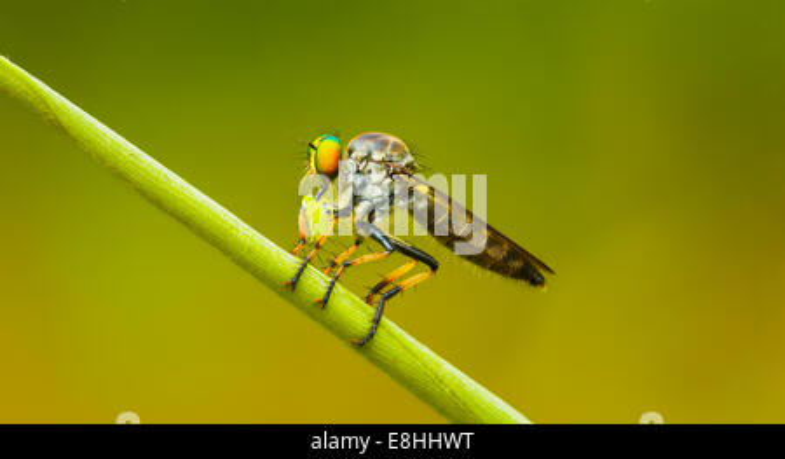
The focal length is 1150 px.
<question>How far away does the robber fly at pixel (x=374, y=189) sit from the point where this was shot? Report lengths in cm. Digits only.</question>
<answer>6.7</answer>
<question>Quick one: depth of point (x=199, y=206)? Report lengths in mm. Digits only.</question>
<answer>44</answer>
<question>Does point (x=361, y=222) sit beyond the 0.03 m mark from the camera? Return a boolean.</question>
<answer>True</answer>
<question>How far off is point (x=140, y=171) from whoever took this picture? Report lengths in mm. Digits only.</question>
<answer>43</answer>
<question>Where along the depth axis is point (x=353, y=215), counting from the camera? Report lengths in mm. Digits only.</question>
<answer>66</answer>
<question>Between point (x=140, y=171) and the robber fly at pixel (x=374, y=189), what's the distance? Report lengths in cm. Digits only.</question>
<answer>2.5</answer>
